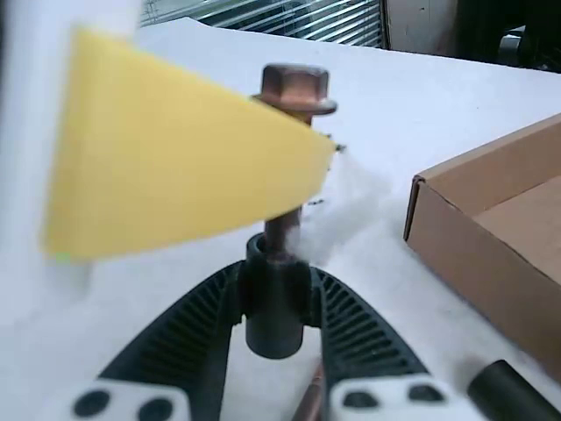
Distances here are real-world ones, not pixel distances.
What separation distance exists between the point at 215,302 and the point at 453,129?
0.244 meters

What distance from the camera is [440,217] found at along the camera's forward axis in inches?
7.03

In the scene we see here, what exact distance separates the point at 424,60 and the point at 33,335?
0.377 m

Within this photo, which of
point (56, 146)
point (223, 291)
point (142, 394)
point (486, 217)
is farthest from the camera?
point (486, 217)

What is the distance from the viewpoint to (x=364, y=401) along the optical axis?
0.075 meters

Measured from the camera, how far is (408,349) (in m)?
0.090

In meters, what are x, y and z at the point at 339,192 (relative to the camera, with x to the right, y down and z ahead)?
(0.032, -0.011, 0.245)

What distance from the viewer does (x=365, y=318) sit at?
0.101 metres

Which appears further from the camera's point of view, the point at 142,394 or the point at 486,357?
the point at 486,357

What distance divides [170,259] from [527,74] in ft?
1.083

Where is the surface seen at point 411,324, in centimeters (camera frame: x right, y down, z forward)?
(5.4, 5.0, 17.5)

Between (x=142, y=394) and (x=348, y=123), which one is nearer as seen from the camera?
(x=142, y=394)

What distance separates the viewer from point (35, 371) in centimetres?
17.2

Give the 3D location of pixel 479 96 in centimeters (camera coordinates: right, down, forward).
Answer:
(15.3, -9.2, 32.0)

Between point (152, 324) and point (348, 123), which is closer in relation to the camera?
point (152, 324)

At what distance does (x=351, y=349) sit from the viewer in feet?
0.297

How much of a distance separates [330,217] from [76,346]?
0.142m

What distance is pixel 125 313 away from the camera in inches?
7.44

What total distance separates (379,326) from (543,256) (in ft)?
0.479

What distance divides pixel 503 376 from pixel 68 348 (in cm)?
18.1

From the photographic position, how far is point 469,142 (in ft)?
0.902

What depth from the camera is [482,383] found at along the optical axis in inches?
5.72

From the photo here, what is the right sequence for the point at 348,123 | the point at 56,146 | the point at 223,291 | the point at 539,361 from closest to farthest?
the point at 56,146 < the point at 223,291 < the point at 539,361 < the point at 348,123
